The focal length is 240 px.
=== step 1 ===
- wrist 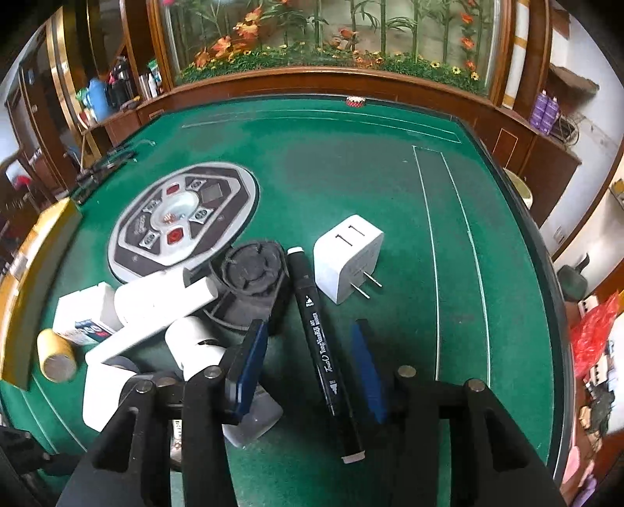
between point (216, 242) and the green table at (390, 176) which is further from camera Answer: the green table at (390, 176)
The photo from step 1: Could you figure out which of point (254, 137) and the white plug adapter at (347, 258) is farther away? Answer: point (254, 137)
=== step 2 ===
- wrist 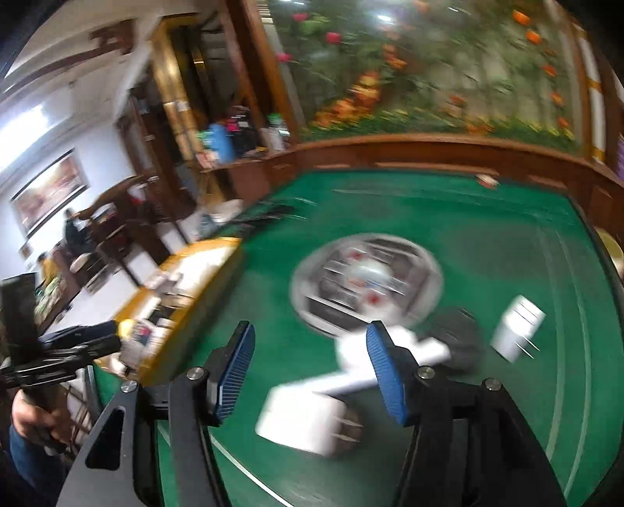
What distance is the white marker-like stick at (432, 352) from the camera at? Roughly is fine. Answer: 16 centimeters
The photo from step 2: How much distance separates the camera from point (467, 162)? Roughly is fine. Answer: 91 centimeters
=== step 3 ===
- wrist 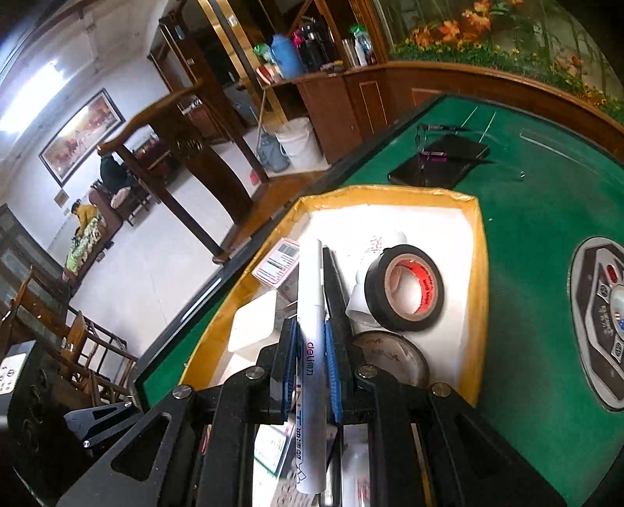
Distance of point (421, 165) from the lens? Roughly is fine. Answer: 26 centimeters
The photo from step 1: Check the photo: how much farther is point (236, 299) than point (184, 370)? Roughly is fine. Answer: 3 centimeters
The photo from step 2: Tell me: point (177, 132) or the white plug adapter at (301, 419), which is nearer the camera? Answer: the white plug adapter at (301, 419)
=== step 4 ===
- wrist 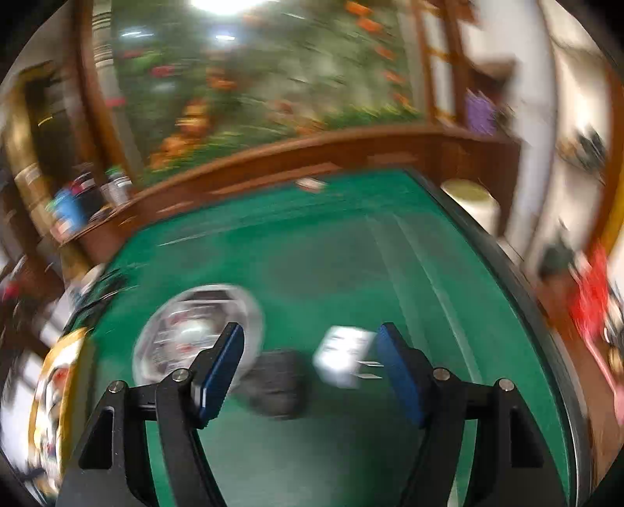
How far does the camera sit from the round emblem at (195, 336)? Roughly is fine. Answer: 27 centimeters
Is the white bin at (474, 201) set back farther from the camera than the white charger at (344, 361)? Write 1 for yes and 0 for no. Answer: 1
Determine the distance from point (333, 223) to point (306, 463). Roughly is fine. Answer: 35 centimeters
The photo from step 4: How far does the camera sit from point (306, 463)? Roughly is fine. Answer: 15 centimeters
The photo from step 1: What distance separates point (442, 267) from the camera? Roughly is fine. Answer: 18 centimeters
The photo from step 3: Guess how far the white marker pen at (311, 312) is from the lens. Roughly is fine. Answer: 12 centimeters
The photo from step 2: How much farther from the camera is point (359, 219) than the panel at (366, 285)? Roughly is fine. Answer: 14 centimeters
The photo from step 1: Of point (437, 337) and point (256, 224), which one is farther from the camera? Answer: point (256, 224)
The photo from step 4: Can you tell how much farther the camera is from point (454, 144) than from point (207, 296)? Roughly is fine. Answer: 67 centimeters
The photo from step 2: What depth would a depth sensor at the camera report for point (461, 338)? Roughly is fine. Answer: 17 centimeters
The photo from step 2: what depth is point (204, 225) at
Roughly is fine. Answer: 214 centimeters
